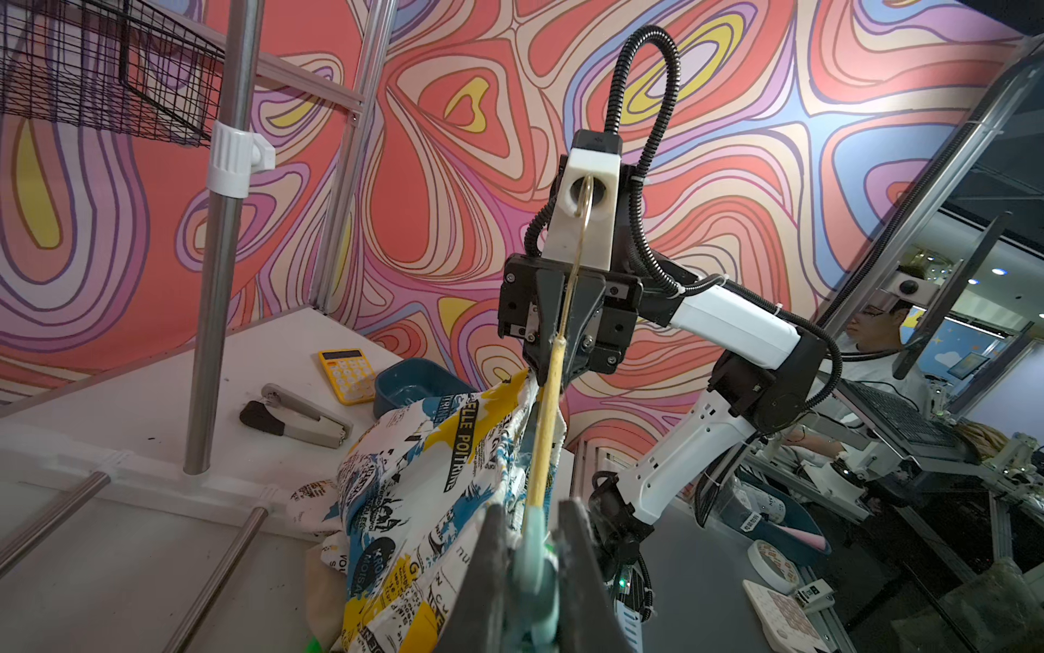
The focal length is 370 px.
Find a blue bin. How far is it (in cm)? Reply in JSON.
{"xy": [415, 379], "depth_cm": 77.4}
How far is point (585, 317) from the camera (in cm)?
23.6
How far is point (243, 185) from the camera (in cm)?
30.9
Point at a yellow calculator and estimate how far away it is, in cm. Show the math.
Location: (349, 373)
Opposite edges: (330, 383), (370, 365)
Size in pixels = √((370 - 330)² + (383 - 365)²) = 44 px
Actual size ≈ 8.2 cm
Depth = focal length · actual size / size in pixels = 370 · 8.2 / 44 = 69.0 cm
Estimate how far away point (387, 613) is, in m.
0.272
